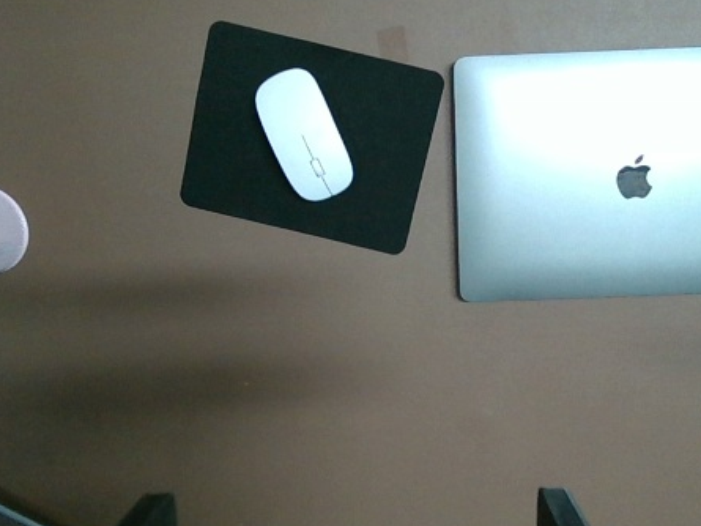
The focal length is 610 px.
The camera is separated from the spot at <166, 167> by 56 cm.
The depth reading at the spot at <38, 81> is 55 cm.
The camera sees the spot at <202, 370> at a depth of 58 cm.
